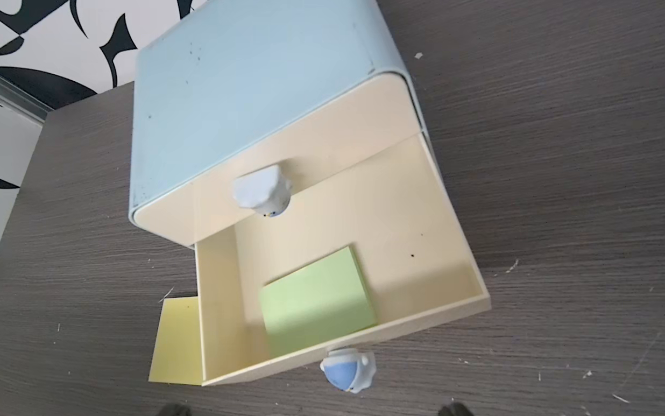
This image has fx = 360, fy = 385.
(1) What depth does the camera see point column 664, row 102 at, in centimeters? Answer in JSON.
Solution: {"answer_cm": 26.4}
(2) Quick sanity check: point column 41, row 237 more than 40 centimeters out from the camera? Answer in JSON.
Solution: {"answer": true}
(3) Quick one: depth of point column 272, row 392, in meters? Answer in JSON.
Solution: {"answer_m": 0.308}
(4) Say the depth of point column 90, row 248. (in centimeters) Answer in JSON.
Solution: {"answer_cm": 49.6}
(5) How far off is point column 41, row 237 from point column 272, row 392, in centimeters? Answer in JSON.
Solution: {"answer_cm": 50.2}
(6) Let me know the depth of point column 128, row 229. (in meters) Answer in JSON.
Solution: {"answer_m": 0.475}
